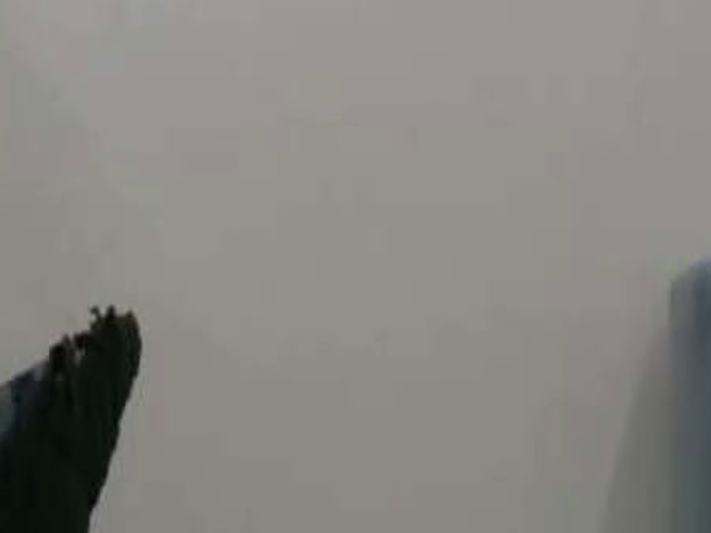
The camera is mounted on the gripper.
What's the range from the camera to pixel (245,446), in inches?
34.0

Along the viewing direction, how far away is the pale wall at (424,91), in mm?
844

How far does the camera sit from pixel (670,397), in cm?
77.2

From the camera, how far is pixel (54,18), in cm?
94.3

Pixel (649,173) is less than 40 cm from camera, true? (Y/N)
N

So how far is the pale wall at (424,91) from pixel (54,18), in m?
0.443

